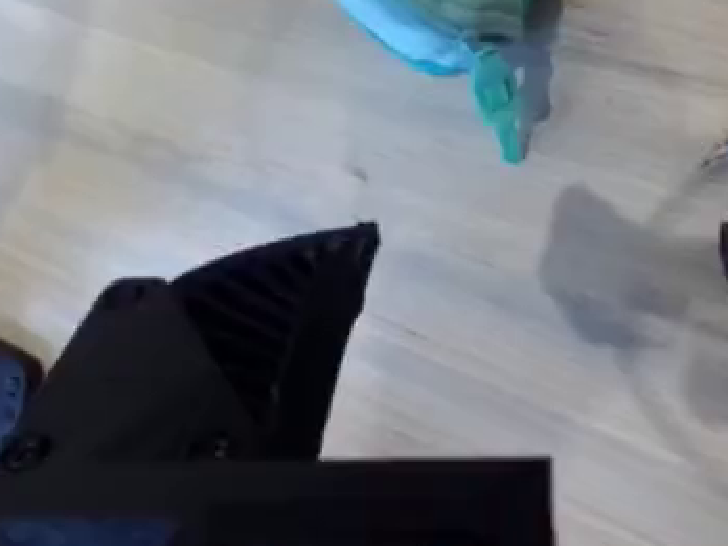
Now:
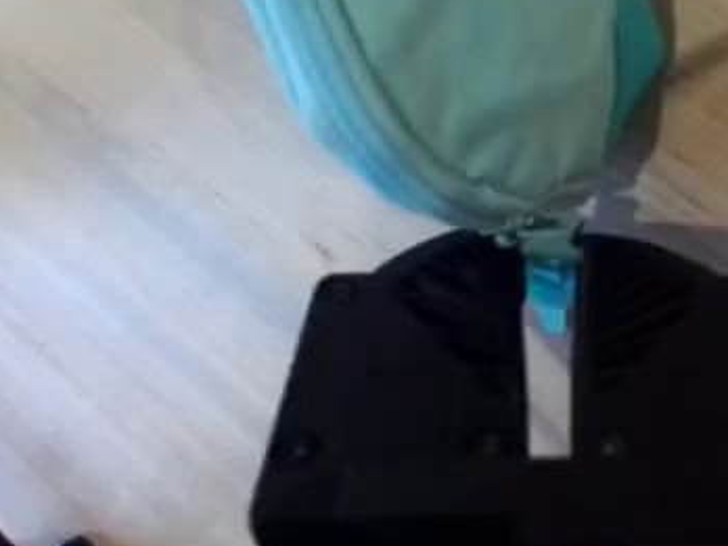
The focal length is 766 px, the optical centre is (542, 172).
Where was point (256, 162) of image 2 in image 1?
[300, 127]
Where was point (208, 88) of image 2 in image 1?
[256, 88]
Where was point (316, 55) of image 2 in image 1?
out of view
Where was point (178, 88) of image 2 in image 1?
[235, 96]
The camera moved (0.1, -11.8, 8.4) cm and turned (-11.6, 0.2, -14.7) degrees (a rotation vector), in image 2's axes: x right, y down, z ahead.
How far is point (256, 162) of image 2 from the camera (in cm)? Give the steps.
In image 1: (300, 127)
Lens distortion: small
Corrected for the turn = (300, 127) rotated by (11.6, -0.2, 14.7) degrees = (328, -95)
Disparity in y = -95 - 162 = -257 px
Pixels from centre = -95 - 172 = -267 px
Depth = (focal length * move down - pixels from centre * move ahead) / disparity = (766 * (-11.8) - (-267) * 8.4) / (-257) = (-9038.8 - (-2242.8)) / (-257) = -6796 / (-257) = 26.4 cm
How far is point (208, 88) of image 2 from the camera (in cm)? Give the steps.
In image 1: (256, 88)
Lens distortion: small
Corrected for the turn = (256, 88) rotated by (11.6, -0.2, 14.7) degrees = (290, -149)
Disparity in y = -149 - 88 = -237 px
Pixels from centre = -149 - 172 = -321 px
Depth = (focal length * move down - pixels from centre * move ahead) / disparity = (766 * (-11.8) - (-321) * 8.4) / (-237) = (-9038.8 - (-2696.4)) / (-237) = -6342.4 / (-237) = 26.8 cm
